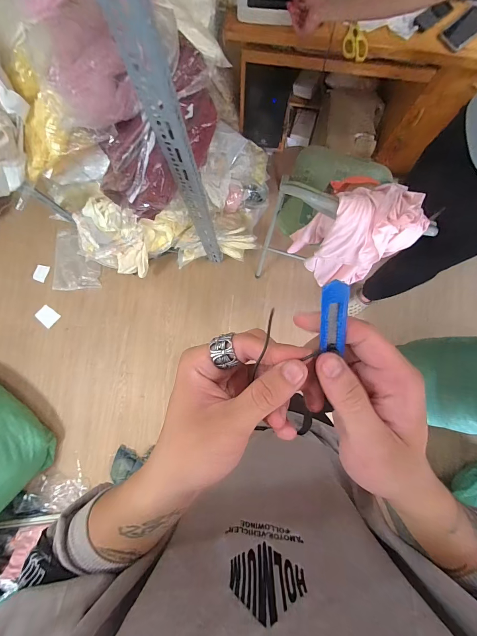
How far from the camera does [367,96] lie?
1.373m

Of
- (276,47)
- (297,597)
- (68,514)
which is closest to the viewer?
(297,597)

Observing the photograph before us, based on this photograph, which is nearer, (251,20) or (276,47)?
(251,20)

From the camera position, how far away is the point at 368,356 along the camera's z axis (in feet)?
0.603

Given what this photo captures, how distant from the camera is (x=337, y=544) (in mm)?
278

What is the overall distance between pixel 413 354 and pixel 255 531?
3.627 ft

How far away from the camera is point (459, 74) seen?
3.221 ft

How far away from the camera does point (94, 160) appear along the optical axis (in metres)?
0.734

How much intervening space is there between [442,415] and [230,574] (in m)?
1.075

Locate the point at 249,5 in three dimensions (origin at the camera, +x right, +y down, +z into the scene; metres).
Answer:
(0.033, -0.902, 0.837)

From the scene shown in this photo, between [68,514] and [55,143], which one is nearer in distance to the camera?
[68,514]

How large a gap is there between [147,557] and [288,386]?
238 millimetres

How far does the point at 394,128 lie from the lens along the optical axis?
1306mm

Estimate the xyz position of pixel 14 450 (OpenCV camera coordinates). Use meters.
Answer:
(-0.982, 0.581, 1.271)

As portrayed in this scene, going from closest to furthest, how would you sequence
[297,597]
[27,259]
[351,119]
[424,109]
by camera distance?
[297,597]
[424,109]
[351,119]
[27,259]

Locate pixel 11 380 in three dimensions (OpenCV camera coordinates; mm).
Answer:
(-1148, 317, 1469)

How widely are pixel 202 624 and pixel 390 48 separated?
139.5 cm

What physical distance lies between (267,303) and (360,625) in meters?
1.328

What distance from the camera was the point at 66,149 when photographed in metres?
0.653

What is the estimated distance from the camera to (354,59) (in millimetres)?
874

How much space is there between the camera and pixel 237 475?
1.186ft

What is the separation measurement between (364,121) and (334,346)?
1.567 meters

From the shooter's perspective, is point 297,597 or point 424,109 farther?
point 424,109
